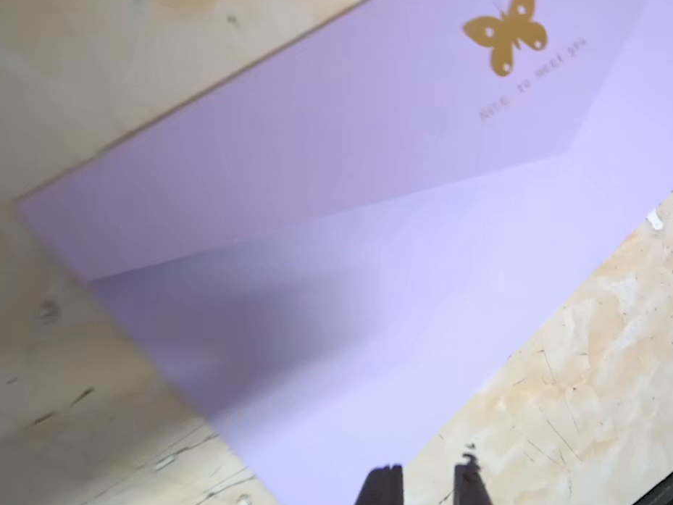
Determine the additional camera distance of the spot at (464,358) over the gold butterfly located at (506,27).
2.4 cm.
Determine the additional camera distance of the lilac envelope located at (394,227) over the spot at (12,396).
2.3 cm.
Determine the additional camera distance of the spot at (271,421) over the spot at (48,146).
3.2 cm.
What distance separates the lilac envelope located at (394,227) from the gold butterfly located at (506,27)?
6.1 cm.
